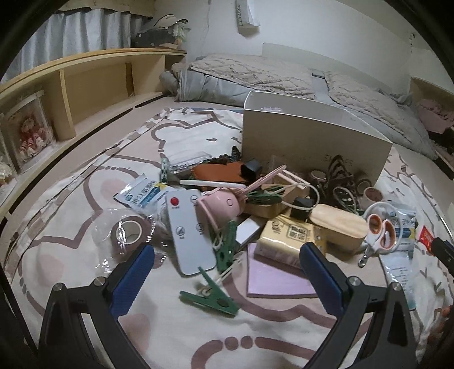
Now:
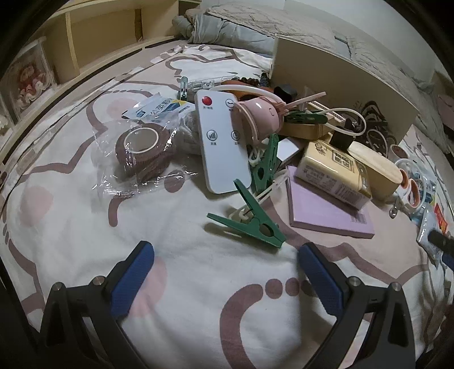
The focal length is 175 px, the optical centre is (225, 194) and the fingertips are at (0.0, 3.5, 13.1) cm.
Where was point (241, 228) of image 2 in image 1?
[204, 302]
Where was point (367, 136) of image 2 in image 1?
[333, 193]
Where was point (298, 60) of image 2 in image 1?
[264, 129]
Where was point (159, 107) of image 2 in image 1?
[143, 191]
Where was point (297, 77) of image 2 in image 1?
[266, 145]
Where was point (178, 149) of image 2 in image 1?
[158, 237]
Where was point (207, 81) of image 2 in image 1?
[182, 163]
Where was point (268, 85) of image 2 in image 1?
[237, 159]
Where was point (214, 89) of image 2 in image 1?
[183, 185]
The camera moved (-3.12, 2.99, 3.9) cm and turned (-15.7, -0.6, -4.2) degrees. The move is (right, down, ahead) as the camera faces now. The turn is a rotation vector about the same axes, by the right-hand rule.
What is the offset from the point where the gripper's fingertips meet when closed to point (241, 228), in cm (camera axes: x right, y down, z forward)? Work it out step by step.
Same point in image 1: (204, 302)
Lens distortion: too large to triangulate
Depth by eye ~ 10.3 cm
Right of the camera = (x - centre x) * depth / focal length = (241 - 225) * 10.3 / 175 = 0.9 cm
Down from the camera = (y - centre y) * depth / focal length = (228 - 194) * 10.3 / 175 = 2.0 cm
From the fingertips = (right, down, depth) - fingertips = (0.9, 2.0, 10.3) - (0.0, 3.5, 13.1) = (0.9, -1.5, -2.8) cm
Is that point where the fingertips would close? no
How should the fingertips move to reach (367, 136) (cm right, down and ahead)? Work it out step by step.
Same point in image 1: (333, 193)
Lens distortion: too large to triangulate
Depth by eye ~ 16.3 cm
Right of the camera ~ 18.6 cm
Down from the camera ~ -7.6 cm
From the fingertips = (right, down, depth) - fingertips = (18.6, -7.6, 16.3) - (0.0, 3.5, 13.1) = (18.6, -11.1, 3.2) cm
Is that point where the fingertips would close? no
